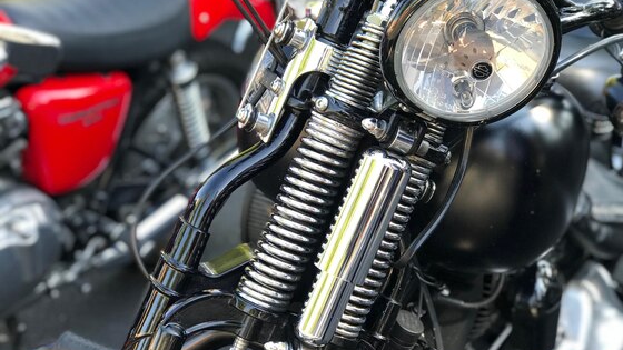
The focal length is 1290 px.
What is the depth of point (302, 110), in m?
1.33
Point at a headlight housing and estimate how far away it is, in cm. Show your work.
Pixel: (472, 43)
Opposite edges: (385, 75), (556, 12)
Apparent size = √((556 − 385)² + (75 − 12)²) = 182 px
True size ≈ 17.4 cm
Distance from the camera = focal length × true size / apparent size = 1290 × 17.4 / 182 = 123.3 cm
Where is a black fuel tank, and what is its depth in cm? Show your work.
Pixel: (512, 190)
Opposite edges: (450, 268), (576, 108)
Apparent size = √((576 − 450)² + (268 − 108)²) = 204 px
True size ≈ 23.6 cm
Distance from the camera = focal length × true size / apparent size = 1290 × 23.6 / 204 = 149.2 cm
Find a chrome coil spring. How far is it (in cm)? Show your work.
Pixel: (315, 178)
Opposite edges: (261, 307), (386, 7)
Apparent size = √((386 − 261)² + (307 − 7)²) = 325 px
True size ≈ 32.9 cm
Distance from the camera = focal length × true size / apparent size = 1290 × 32.9 / 325 = 130.6 cm
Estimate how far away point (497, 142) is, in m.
1.48
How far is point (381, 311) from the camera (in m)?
1.38
